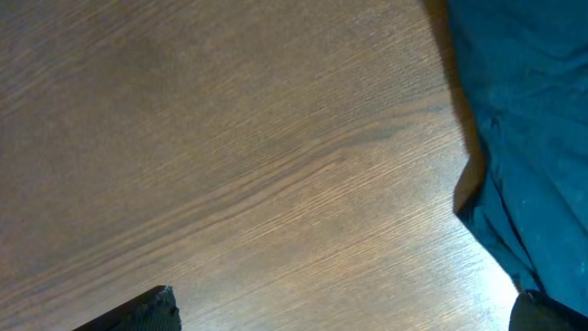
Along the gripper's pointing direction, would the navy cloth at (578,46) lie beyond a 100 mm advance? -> Yes.
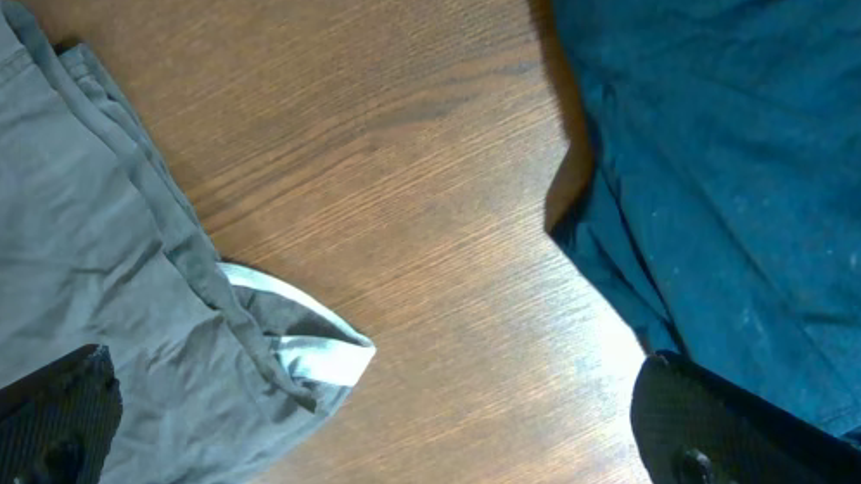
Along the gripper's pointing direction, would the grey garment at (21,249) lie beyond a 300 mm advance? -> No.
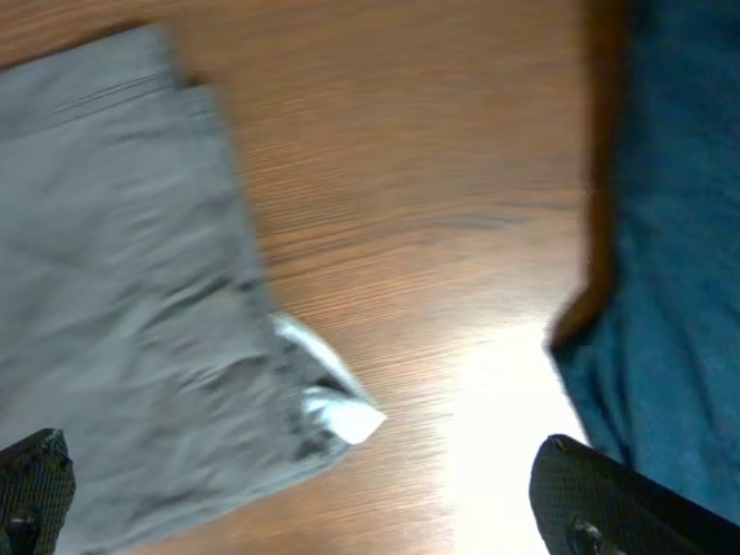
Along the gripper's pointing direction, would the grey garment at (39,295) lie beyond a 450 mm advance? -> No.
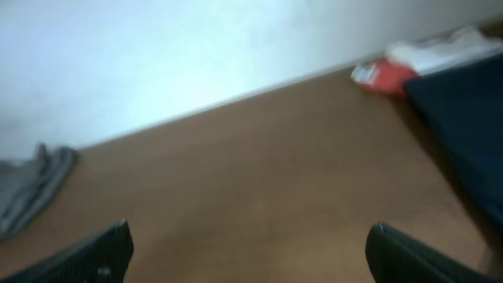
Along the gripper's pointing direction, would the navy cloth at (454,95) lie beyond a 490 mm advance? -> No.
